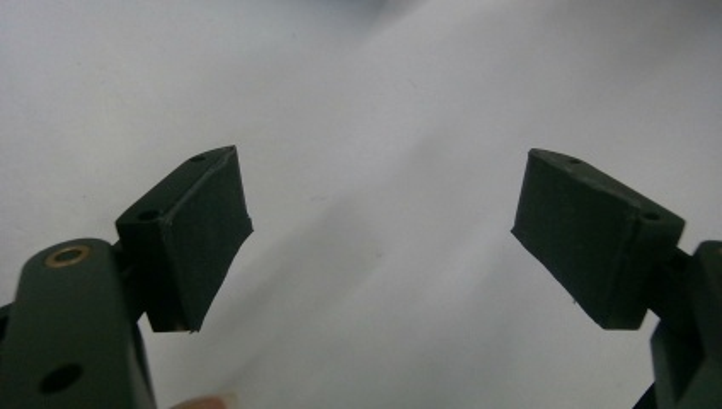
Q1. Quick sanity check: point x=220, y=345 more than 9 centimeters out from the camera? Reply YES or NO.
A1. YES

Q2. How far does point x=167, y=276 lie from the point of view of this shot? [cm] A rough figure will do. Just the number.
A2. 7

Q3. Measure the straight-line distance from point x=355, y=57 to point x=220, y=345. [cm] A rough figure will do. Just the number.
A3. 13

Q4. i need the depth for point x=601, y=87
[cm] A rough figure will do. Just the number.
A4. 17

